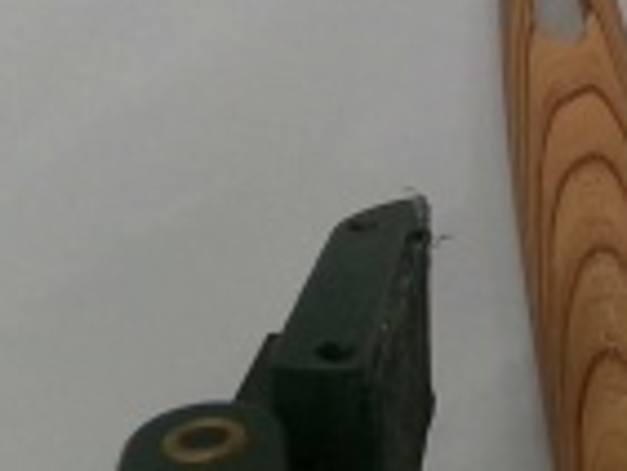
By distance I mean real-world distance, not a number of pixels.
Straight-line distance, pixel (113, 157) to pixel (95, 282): 22 mm.
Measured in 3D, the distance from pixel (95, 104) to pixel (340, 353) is 117 mm.
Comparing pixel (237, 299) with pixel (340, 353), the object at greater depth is pixel (237, 299).
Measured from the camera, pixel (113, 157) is 178 mm away.
